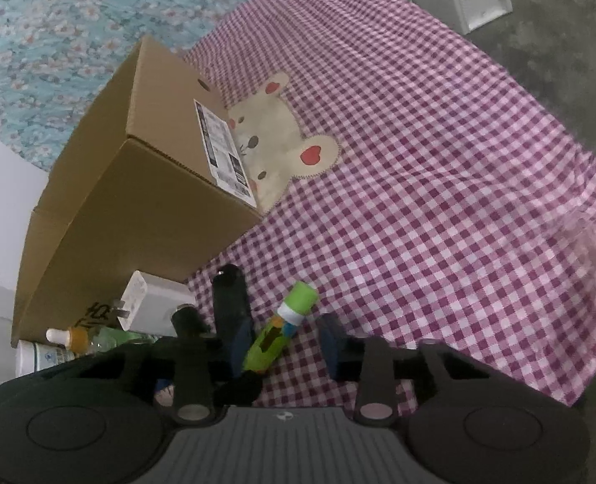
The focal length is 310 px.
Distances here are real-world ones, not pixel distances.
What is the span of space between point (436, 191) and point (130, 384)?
0.519 ft

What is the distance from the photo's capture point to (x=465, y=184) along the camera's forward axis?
14.5 centimetres

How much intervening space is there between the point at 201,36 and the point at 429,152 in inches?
34.77

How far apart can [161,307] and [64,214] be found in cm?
29.9

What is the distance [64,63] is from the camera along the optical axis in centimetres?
63.8

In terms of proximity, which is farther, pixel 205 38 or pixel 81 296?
pixel 205 38

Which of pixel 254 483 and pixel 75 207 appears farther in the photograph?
pixel 75 207

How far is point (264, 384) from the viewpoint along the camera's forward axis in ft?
0.557

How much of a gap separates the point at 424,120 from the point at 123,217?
0.191 metres

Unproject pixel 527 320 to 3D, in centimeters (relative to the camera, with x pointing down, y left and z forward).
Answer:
(3.4, -10.2, 10.8)

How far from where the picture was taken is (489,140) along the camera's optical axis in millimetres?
143

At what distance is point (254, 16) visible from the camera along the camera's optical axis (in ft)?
1.148

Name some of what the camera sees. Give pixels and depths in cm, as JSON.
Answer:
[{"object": "green glue stick", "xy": [284, 330], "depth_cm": 16.3}, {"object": "dropper bottle", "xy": [74, 338], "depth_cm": 18.0}, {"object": "white jar", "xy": [37, 359], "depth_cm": 20.7}, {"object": "black oblong case", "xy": [229, 301], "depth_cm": 18.5}, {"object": "black cylinder", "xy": [187, 324], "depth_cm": 19.9}, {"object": "purple-checked tablecloth", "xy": [434, 196], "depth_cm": 15.3}]

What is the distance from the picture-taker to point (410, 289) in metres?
0.145

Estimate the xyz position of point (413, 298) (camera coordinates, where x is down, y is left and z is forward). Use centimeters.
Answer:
(2.7, -5.6, 14.3)

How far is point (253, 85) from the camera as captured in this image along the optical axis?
0.956ft

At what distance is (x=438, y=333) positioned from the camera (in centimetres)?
13.2

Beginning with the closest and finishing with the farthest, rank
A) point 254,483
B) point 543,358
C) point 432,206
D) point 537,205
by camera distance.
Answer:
1. point 254,483
2. point 543,358
3. point 537,205
4. point 432,206
